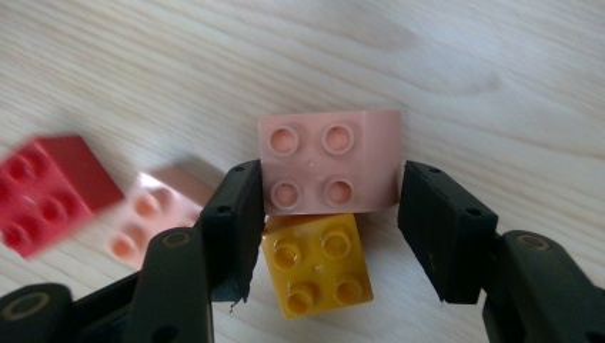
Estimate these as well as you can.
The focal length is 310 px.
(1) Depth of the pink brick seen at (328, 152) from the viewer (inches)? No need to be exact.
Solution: 3 inches or so.
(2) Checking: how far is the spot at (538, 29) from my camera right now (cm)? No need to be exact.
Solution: Roughly 11 centimetres.
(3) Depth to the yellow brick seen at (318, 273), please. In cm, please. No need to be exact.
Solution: Somewhere near 9 centimetres.
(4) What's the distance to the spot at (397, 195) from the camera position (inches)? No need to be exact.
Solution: Close to 4 inches.
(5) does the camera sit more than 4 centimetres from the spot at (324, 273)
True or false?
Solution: true
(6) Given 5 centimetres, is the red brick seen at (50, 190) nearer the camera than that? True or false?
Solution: false
